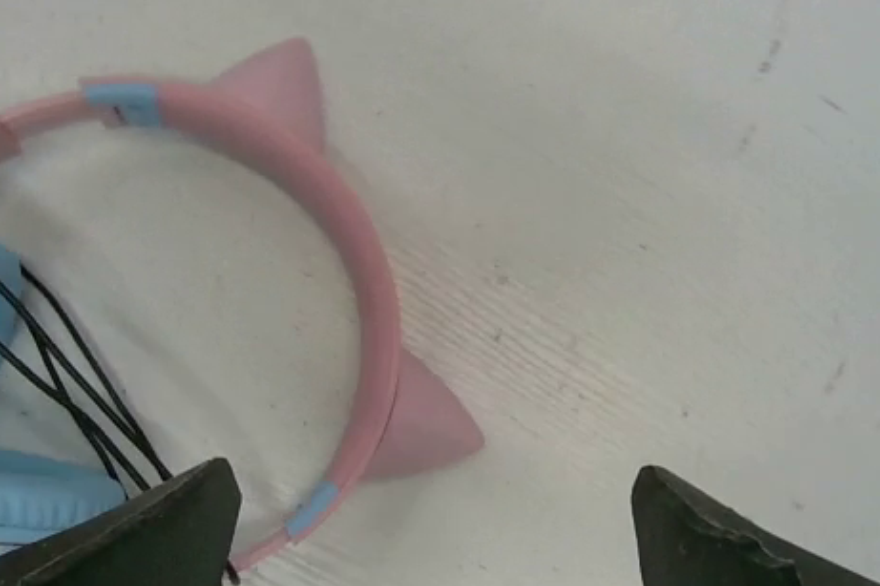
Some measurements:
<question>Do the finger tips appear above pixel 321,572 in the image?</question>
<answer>Yes.</answer>
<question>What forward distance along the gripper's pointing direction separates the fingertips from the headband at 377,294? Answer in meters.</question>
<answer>0.131 m.</answer>
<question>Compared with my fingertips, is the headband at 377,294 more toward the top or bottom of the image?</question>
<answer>Top.</answer>
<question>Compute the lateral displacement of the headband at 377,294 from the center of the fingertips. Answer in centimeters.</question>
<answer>Left: 2.8 cm.</answer>
